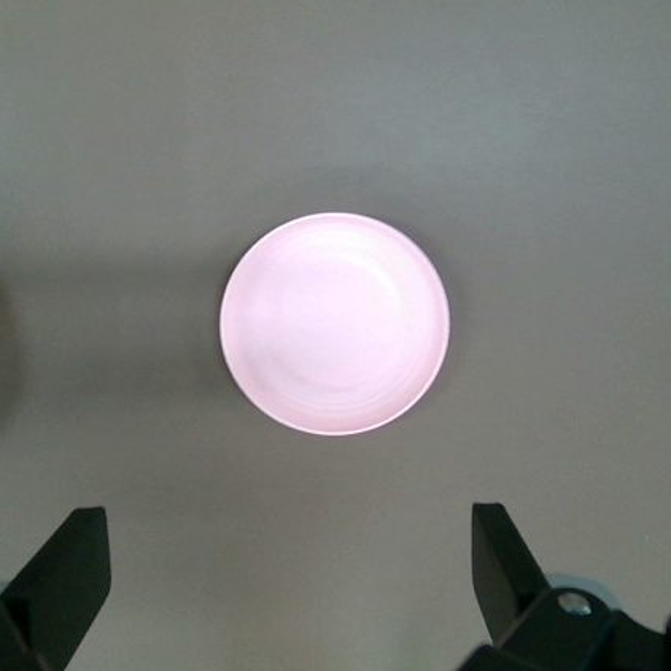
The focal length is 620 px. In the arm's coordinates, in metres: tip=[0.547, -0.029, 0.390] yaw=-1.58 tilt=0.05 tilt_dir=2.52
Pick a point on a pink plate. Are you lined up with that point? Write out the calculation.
Pink plate: at (336, 321)
Going straight down, the gripper lands at: (327, 291)
Error right in the image: about 0.007 m
Error up in the image: about -0.027 m
Image right, in the arm's axes = (cos(yaw), sin(yaw)) = (cos(-1.58), sin(-1.58)) = (-0.009, -1.000)
Image up, in the arm's axes = (-sin(yaw), cos(yaw)) = (1.000, -0.009)
Move = error right * image right + error up * image up = 0.007 * (-0.009, -1.000) + (-0.027) * (1.000, -0.009) = (-0.027, -0.007) m
Goal = tip + move = (0.547, -0.029) + (-0.027, -0.007) = (0.520, -0.036) m
Distance to move = sqrt((-0.027)^2 + (-0.007)^2) = 0.028 m
Lined up (within 0.02 m)? 0.028 >= 0.02, so no
